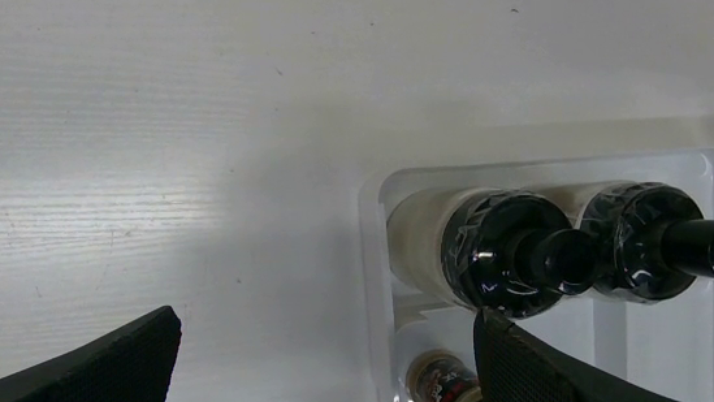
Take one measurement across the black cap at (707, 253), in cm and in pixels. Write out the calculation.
Actual span ≈ 2.3 cm
Endpoints: (707, 220), (707, 276)
Span in the image = 276 - 220 = 56 px
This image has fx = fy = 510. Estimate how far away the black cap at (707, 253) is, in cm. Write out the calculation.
Distance from the camera = focal length * actual span / span in the image = 510 * 2.3 / 56 = 20.9 cm
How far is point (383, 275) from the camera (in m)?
0.323
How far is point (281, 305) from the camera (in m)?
0.315
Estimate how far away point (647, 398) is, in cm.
8.2
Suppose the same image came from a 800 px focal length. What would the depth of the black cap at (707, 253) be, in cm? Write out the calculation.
Distance from the camera = focal length * actual span / span in the image = 800 * 2.3 / 56 = 32.9 cm
